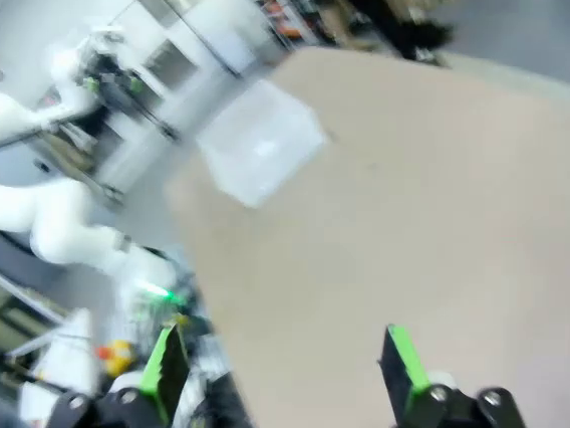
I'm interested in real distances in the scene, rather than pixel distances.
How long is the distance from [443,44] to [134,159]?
10.786 feet

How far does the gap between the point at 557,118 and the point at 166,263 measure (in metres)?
0.94

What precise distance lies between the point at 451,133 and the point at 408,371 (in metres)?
0.47

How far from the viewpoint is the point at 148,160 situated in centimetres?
392.0

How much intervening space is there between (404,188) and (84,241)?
689 mm

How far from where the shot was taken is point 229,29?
11.897 feet

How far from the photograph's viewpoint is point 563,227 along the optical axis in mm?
312

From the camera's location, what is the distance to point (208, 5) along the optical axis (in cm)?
348.4

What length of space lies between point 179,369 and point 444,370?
288 millimetres

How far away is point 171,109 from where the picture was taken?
3815mm

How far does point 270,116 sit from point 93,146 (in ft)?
11.24

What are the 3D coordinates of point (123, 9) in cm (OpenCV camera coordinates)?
(-164.7, -212.8, 310.9)

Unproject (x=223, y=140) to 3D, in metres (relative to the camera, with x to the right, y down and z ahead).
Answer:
(-0.148, -0.178, 0.858)

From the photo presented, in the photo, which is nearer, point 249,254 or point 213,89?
point 249,254

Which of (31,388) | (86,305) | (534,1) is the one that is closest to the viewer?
(31,388)

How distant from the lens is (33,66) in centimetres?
289.7

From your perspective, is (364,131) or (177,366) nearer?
(177,366)

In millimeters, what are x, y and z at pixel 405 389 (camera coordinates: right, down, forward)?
(38, 54, 101)

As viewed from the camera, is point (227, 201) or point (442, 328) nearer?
point (442, 328)

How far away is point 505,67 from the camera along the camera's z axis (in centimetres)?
164.5

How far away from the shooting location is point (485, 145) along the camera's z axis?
1.437ft

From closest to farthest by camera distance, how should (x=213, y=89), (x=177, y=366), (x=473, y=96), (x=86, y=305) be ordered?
(x=177, y=366)
(x=473, y=96)
(x=86, y=305)
(x=213, y=89)

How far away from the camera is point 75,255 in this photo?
738 mm
